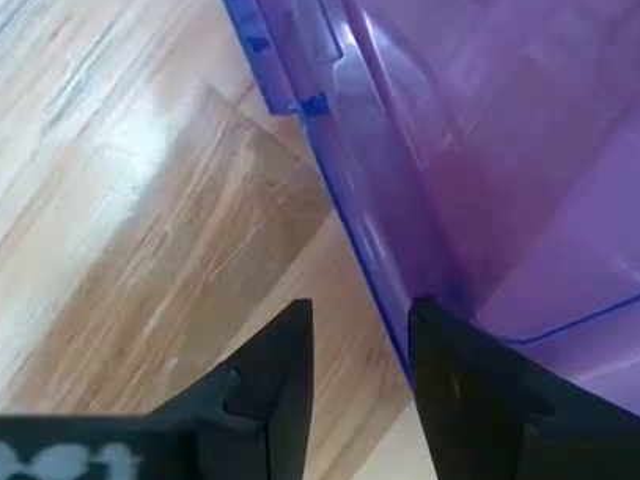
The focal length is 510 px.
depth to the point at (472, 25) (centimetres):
11.8
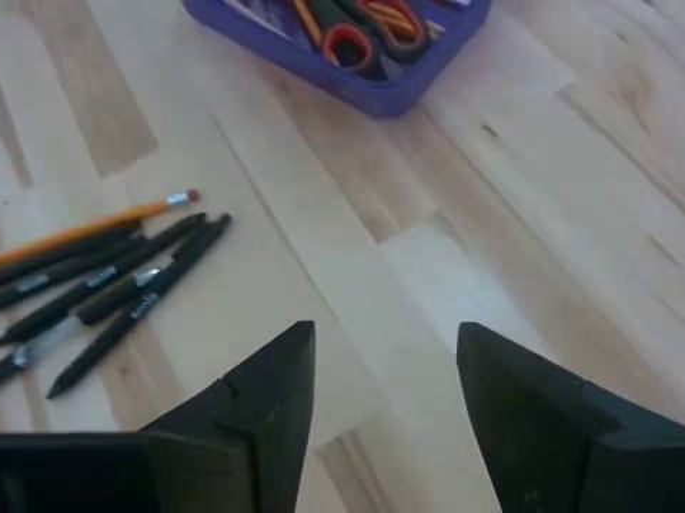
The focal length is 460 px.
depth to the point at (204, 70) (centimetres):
34.7
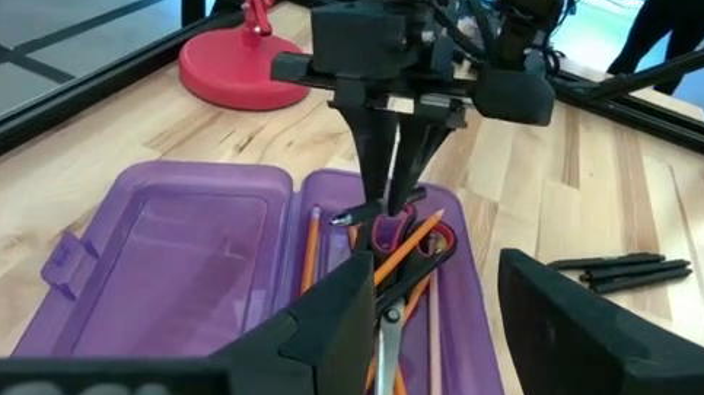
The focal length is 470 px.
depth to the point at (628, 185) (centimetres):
55.2
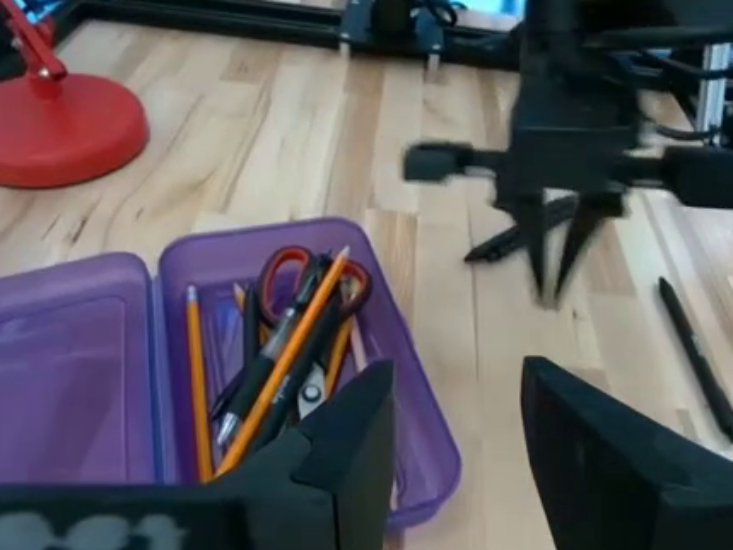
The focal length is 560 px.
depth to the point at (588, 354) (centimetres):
37.9
